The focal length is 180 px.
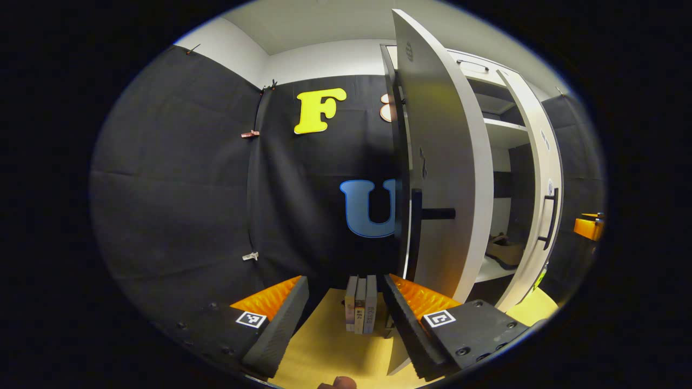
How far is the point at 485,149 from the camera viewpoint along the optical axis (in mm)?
87

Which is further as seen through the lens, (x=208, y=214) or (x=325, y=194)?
(x=325, y=194)

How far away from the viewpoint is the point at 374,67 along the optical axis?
80.0cm

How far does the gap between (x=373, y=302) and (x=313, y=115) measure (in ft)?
3.280

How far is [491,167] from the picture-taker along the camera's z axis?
86 millimetres

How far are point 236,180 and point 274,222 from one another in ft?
1.033

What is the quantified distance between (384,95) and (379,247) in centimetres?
95.8

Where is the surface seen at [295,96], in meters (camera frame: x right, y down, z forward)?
(-0.301, -0.675, 0.843)

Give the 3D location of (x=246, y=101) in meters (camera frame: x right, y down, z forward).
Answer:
(-0.558, -0.605, 0.717)

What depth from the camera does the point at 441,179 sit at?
6.57 inches

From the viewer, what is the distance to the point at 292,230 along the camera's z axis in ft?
2.823

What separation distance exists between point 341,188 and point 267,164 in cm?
42.2

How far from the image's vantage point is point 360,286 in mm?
526

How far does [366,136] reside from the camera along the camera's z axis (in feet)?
2.717

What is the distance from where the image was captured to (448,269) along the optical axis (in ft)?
0.415

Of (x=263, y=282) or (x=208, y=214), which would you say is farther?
(x=263, y=282)

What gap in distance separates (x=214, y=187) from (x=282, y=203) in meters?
0.366

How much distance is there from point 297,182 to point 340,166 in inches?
9.33

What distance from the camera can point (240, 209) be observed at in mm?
728

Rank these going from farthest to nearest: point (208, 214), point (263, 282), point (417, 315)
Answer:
point (263, 282)
point (208, 214)
point (417, 315)

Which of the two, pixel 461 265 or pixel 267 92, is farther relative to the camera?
pixel 267 92

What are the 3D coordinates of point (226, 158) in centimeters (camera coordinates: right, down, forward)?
(-55.0, -20.1, 64.4)

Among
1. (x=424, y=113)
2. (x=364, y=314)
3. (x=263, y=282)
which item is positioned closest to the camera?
(x=424, y=113)
